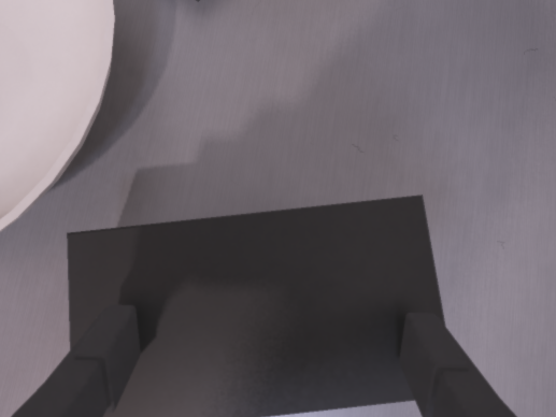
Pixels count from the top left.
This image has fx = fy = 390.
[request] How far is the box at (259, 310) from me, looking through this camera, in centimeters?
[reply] Roughly 12.5 centimeters from the viewpoint.
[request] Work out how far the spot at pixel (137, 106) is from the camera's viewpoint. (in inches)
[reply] Around 6.8 inches.
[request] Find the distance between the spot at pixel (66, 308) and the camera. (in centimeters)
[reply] 16.1 centimeters or so.
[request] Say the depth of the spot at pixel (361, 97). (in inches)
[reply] Roughly 7.0 inches.
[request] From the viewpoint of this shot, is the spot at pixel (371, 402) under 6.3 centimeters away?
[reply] No.
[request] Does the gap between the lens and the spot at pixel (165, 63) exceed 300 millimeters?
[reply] No.
